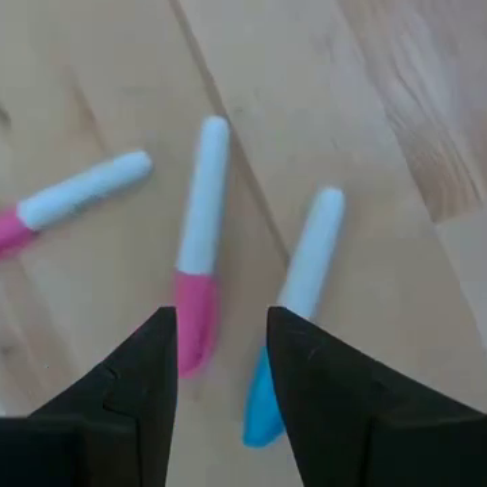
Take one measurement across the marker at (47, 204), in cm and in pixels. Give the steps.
True size ≈ 1.2 cm
Opposite edges: (40, 190), (56, 220)
Size in the image = √((56 - 40)² + (220 - 190)²) = 34 px
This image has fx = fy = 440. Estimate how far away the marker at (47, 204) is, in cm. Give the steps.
Depth = focal length × true size / size in the image = 440 × 1.2 / 34 = 15.5 cm
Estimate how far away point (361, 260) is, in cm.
13.6
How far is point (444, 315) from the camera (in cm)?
13.1
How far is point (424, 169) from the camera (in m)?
0.128
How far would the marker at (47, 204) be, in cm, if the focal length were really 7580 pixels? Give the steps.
Depth = focal length × true size / size in the image = 7580 × 1.2 / 34 = 267.5 cm
